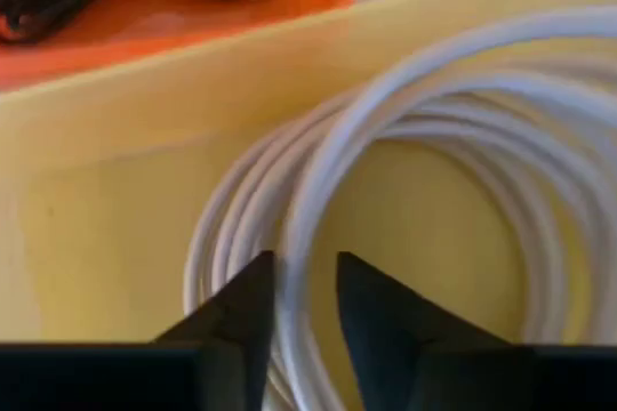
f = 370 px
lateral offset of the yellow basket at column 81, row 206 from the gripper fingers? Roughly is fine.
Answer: Left: 93 mm
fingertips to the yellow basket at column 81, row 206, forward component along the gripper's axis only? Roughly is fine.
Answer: 53 mm
